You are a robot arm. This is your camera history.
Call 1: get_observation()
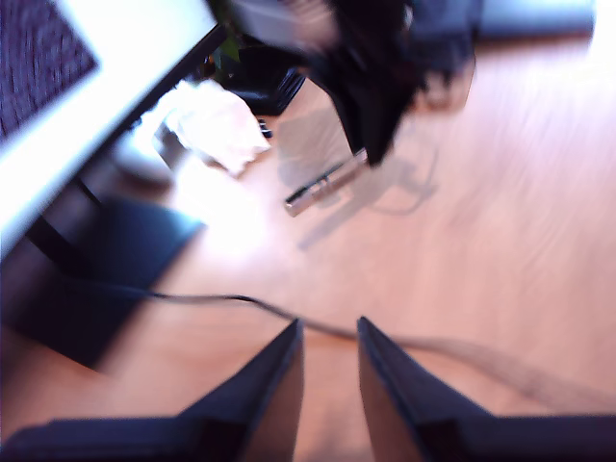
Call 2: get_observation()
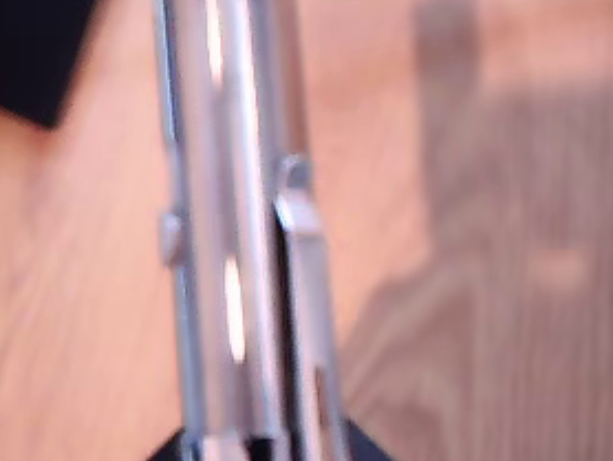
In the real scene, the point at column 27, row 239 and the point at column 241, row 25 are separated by 26.6 cm, point to point.
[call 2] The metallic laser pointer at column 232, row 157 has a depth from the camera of 10.3 cm.
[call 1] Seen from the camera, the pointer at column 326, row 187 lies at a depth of 30.2 cm.
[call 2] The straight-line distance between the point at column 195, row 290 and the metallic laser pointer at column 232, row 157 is 1.4 cm.
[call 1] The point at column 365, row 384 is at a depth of 11.9 cm.
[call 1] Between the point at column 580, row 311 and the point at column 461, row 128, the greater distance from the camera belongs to the point at column 461, row 128.
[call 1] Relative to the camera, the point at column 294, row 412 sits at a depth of 11.4 cm.
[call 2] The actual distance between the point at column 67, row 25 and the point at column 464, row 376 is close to 19.1 cm.
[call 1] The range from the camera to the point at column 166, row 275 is 48.5 cm.
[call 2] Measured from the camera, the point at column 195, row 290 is 10.3 cm away.
